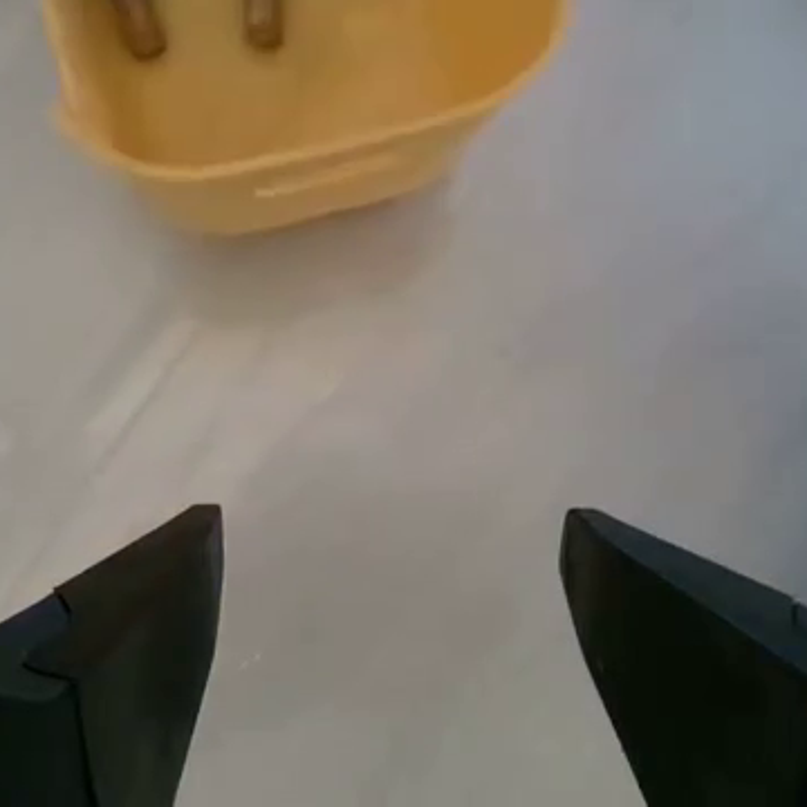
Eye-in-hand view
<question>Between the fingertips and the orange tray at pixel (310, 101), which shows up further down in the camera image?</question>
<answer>the fingertips</answer>
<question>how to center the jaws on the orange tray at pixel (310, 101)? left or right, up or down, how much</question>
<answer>0.9 centimeters to the left and 6.7 centimeters up</answer>
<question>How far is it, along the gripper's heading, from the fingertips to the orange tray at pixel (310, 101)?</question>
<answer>11.3 centimeters</answer>
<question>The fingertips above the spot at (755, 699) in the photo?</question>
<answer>yes</answer>
